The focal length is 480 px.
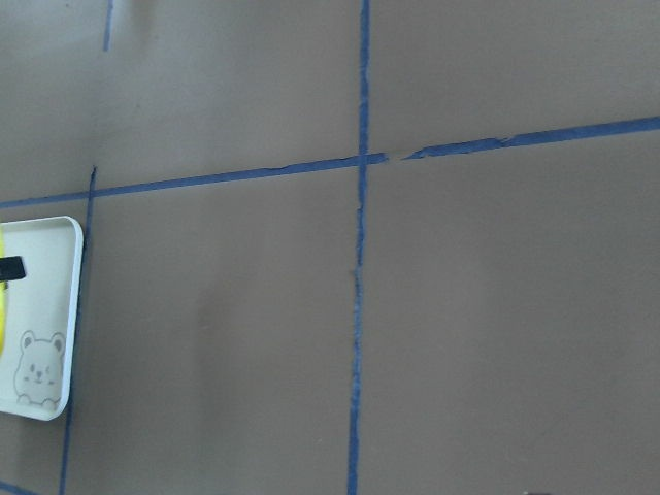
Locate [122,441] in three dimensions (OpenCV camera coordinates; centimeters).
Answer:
(-24.7, 23.2, 56.3)

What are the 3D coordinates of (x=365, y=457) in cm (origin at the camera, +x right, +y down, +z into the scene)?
(3.1, 18.9, 42.5)

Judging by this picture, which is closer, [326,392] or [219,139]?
[326,392]

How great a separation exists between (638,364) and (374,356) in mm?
204

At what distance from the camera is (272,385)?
0.479 meters

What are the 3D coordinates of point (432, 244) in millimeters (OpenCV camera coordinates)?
(90, -1, 422)

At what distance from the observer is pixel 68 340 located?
0.623 meters

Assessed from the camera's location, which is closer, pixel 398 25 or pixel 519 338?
pixel 519 338

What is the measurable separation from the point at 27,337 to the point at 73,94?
355 mm

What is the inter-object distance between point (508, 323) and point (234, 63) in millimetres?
414

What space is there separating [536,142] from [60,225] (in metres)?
0.612

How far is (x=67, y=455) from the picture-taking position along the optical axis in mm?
603

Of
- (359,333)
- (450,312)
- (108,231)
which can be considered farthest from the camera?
(108,231)

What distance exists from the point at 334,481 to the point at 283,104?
38.1cm

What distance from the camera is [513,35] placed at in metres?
0.413

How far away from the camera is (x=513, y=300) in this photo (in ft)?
1.267

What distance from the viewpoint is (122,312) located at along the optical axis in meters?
0.591

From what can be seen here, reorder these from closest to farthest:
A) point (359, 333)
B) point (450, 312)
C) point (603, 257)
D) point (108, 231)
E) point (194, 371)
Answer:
1. point (603, 257)
2. point (450, 312)
3. point (359, 333)
4. point (194, 371)
5. point (108, 231)

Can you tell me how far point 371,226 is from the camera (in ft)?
1.478

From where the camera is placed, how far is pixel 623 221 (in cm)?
35.8

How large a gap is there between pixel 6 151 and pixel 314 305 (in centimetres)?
61.3

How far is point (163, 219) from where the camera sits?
22.77 inches
